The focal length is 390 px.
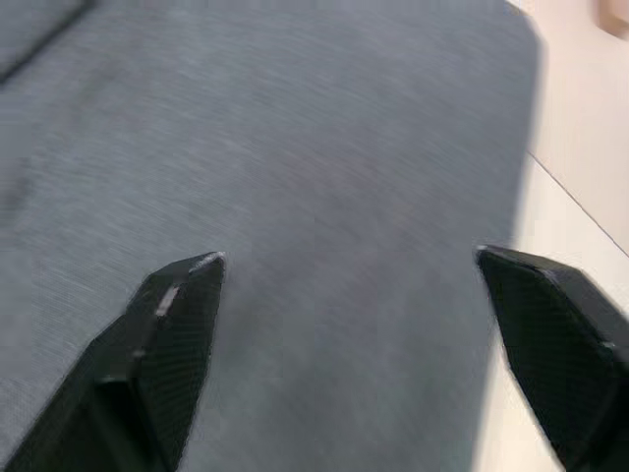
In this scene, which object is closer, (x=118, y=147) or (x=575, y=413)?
(x=575, y=413)

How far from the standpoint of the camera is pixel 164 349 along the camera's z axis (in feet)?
0.217

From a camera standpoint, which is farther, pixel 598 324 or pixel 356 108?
pixel 356 108

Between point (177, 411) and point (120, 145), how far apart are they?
9.9 centimetres

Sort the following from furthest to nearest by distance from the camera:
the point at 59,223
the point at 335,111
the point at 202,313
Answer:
1. the point at 335,111
2. the point at 59,223
3. the point at 202,313

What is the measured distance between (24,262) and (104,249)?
22 mm

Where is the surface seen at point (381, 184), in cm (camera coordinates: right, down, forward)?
(2.8, -2.0, 16.3)

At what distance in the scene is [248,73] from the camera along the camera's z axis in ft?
0.526

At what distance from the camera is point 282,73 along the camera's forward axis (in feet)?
0.544

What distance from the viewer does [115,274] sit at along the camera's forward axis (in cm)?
11.9

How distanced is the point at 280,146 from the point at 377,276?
64 millimetres

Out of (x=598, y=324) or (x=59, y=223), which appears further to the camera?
(x=59, y=223)

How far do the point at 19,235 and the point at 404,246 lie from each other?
132 millimetres

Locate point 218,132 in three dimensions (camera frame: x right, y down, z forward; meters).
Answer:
(-0.037, -0.038, 0.147)

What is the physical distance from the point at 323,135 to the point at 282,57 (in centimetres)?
4.1

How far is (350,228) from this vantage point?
0.151m

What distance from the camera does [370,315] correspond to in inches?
5.58

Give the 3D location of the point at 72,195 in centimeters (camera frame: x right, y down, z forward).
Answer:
(-7.8, -1.1, 12.2)

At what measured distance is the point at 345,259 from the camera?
0.146 m

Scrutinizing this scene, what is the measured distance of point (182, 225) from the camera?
0.130 m

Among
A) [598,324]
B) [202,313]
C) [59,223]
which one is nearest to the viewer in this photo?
[598,324]

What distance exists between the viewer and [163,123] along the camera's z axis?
14.1 cm
